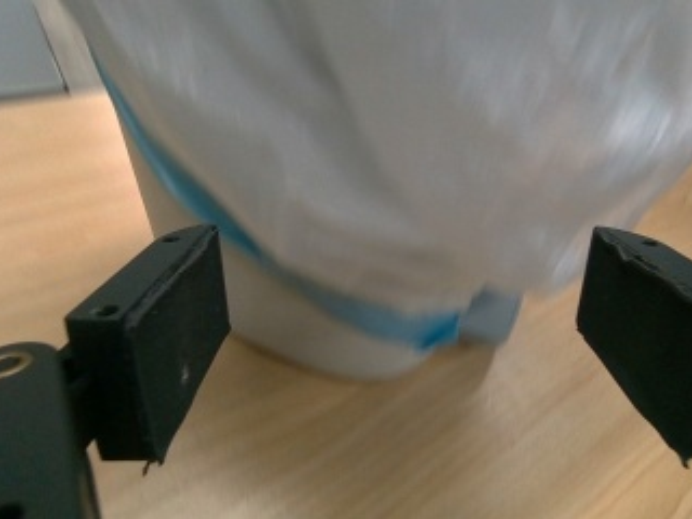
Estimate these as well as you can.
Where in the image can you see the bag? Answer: (414, 139)
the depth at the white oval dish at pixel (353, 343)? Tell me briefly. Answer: No white oval dish in view, so I can't say.
